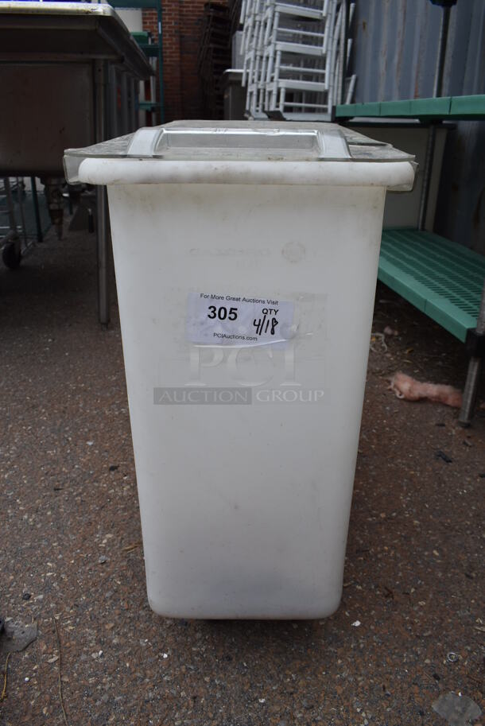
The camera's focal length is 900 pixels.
Query: What's the distance from my viewpoint to the auction label sticker?
Result: 40.9 inches
Query: Measure the auction label sticker for me, longest side.
Result: 4.8 inches
